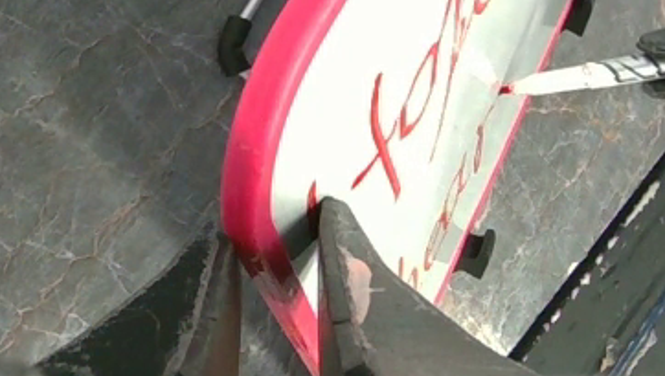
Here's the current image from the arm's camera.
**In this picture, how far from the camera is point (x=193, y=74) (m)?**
0.324 m.

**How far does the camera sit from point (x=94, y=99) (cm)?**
29.9 cm.

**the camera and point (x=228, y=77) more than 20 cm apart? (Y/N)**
Y.

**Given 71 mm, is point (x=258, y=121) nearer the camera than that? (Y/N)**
N.

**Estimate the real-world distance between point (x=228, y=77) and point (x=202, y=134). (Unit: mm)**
27 mm.

